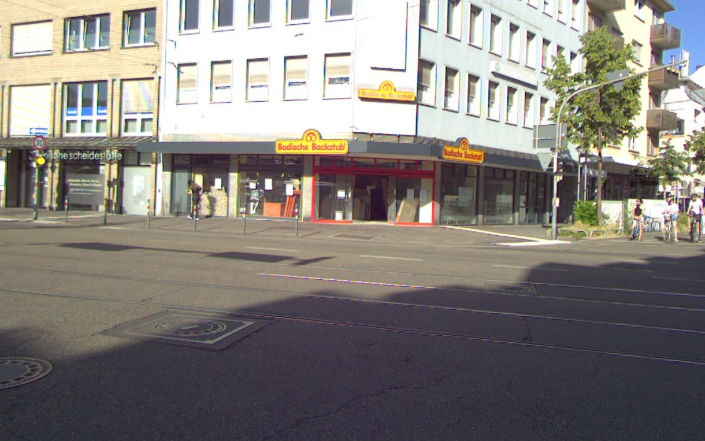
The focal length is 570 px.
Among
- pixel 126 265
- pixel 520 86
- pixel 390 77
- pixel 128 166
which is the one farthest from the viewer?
pixel 520 86

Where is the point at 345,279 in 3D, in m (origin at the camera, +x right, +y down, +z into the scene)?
(-0.12, 0.85, 8.70)

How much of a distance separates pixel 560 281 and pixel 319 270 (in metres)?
3.92

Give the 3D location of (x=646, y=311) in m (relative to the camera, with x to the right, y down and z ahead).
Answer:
(3.65, 1.08, 7.42)

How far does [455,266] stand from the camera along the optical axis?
10.7 meters

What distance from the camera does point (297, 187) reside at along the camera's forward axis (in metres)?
23.3

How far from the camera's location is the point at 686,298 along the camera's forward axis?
8551 mm

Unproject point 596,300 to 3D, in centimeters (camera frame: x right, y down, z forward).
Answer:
(328, 104, 802)

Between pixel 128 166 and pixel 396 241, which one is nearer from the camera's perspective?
pixel 396 241

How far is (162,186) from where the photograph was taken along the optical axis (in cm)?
2536

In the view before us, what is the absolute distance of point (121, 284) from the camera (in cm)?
732

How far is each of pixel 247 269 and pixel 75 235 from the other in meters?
6.20

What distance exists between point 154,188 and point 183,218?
16.9 ft

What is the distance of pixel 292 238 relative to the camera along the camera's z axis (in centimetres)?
1553

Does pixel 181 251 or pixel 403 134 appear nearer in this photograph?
pixel 181 251

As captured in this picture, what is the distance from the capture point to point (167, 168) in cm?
2528

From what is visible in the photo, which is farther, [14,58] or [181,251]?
[14,58]

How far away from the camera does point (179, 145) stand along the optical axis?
81.7 ft

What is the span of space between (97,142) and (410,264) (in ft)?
75.6

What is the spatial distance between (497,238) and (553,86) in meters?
11.4

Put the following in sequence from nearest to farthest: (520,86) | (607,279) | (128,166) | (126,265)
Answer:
(126,265) < (607,279) < (128,166) < (520,86)

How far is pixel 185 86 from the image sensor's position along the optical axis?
25.1 m

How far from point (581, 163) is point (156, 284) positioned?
29.4 metres
